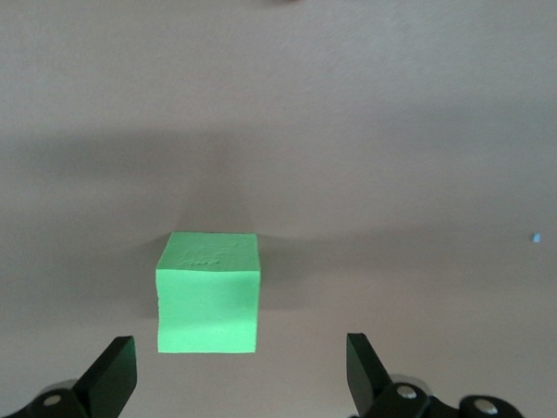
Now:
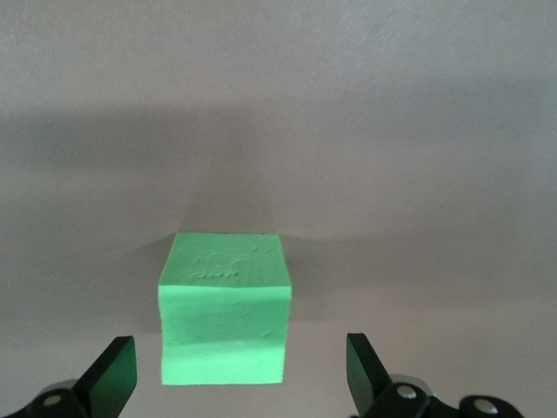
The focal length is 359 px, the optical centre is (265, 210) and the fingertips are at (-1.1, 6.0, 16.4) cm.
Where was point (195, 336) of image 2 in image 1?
[185, 311]
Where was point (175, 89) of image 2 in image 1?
[171, 116]
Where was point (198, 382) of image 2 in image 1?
[187, 350]
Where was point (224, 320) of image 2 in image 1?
[207, 298]
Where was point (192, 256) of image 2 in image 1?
[184, 249]
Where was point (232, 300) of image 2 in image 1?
[214, 282]
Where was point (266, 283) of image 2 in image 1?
[240, 268]
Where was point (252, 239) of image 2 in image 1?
[233, 237]
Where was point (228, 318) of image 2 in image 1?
[211, 297]
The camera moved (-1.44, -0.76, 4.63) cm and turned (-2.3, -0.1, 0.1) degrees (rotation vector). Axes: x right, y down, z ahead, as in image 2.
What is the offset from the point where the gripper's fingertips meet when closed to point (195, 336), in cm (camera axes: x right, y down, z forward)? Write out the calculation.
Match in image 1: (185, 311)
Lens distortion: small
With the camera's turn undone = (185, 311) rotated by (2.3, 0.1, -0.1) degrees = (187, 296)
Disparity in y = 296 - 336 = -40 px
Pixels from centre = 296 - 210 = 86 px
Depth = (focal length × move down - pixels from centre × move ahead) / disparity = (359 × (-0.76) - 86 × 4.63) / (-40) = (-272.84 - 398.18) / (-40) = -671.02 / (-40) = 16.8 cm
Right of the camera = (x - centre x) × depth / focal length = (195 - 265) × 16.8 / 359 = -3.3 cm
Down from the camera = (y - centre y) × depth / focal length = (336 - 210) × 16.8 / 359 = 5.9 cm
From the fingertips = (right, down, depth) - fingertips = (-3.3, 5.9, 16.8) - (-1.1, 6.0, 16.4) = (-2.2, -0.1, 0.4) cm
Would the fingertips close on that exact spot? maybe
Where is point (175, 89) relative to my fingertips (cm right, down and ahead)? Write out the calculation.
Match in image 1: (171, 116)
Lens distortion: small
With the camera's turn undone = (171, 116) rotated by (2.3, 0.1, -0.1) degrees = (170, 101)
Disparity in y = 101 - 89 = 12 px
Pixels from centre = 101 - 210 = -109 px
Depth = (focal length × move down - pixels from centre × move ahead) / disparity = (359 × (-0.76) - (-109) × 4.63) / 12 = (-272.84 - (-504.67)) / 12 = 231.83 / 12 = 19.3 cm
Right of the camera = (x - centre x) × depth / focal length = (175 - 265) × 19.3 / 359 = -4.8 cm
Down from the camera = (y - centre y) × depth / focal length = (89 - 210) × 19.3 / 359 = -6.5 cm
From the fingertips = (right, down, depth) - fingertips = (-4.8, -6.5, 19.3) - (-1.1, 6.0, 16.4) = (-3.7, -12.5, 2.9) cm
Would the fingertips close on that exact spot? no
